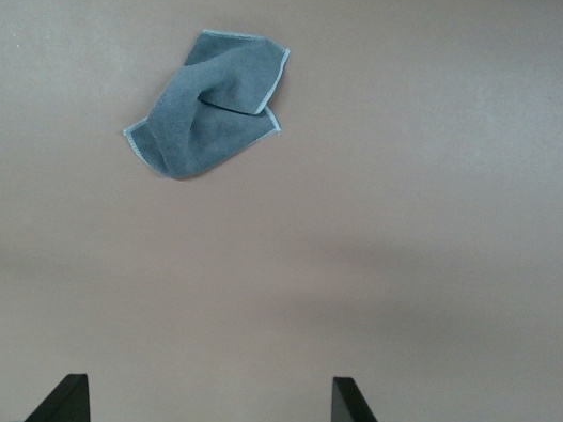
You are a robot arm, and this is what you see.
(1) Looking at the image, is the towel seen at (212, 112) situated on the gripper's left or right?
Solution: Left, I think.
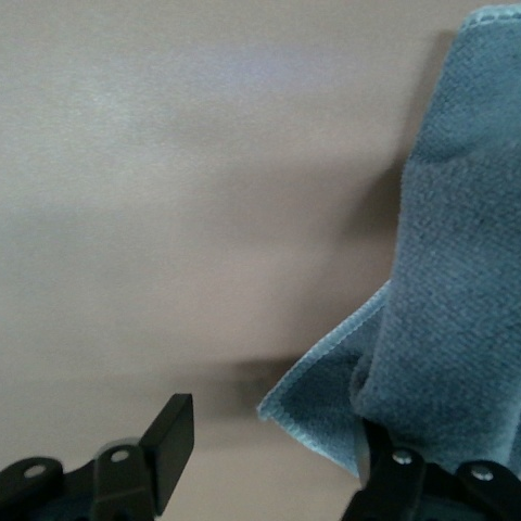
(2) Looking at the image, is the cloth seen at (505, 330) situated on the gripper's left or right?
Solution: Right, I think.
